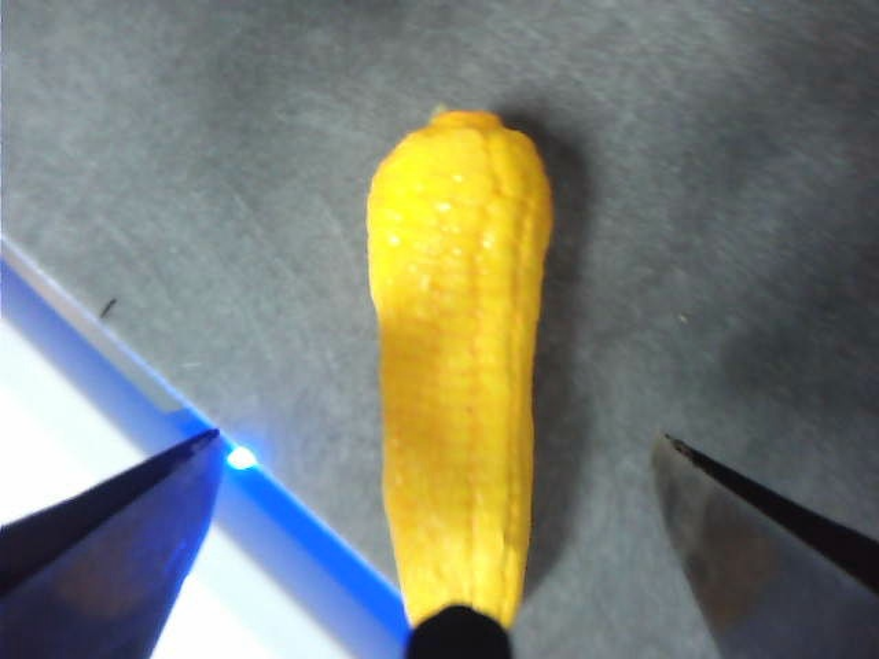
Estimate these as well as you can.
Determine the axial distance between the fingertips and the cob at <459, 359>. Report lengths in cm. 1.8
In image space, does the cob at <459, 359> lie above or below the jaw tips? above
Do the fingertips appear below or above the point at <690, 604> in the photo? above
